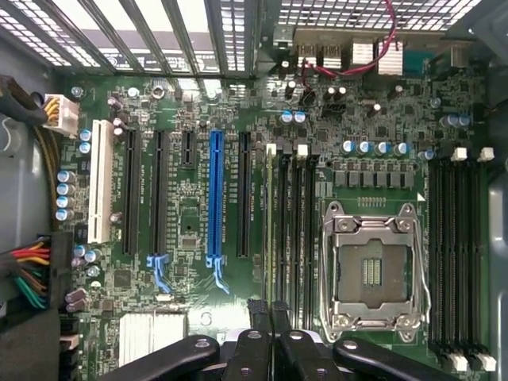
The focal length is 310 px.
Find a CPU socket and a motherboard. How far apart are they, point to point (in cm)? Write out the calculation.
CPU socket: at (373, 287), depth ≈ 23.0 cm
Motherboard: at (327, 198), depth ≈ 23.4 cm
Offset in the image plane ≈ 7.4 cm
Depth offset = 23.4 - 23.0 = 0.4 cm
Distance = √(offset in the image plane² + depth offset²) = √(7.4² + 0.4²) = 7.4 cm
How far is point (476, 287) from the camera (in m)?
0.232
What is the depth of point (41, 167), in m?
0.219
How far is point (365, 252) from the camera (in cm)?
23.0
